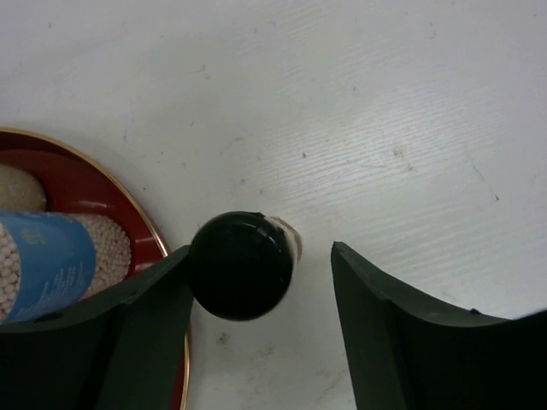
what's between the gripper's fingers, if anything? something with a round black top
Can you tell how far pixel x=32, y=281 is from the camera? I'd estimate 15.3 centimetres.
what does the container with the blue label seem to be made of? it looks like clear plastic or glass, since you can see the contents through it.
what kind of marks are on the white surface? small dark specks and faint scuffs
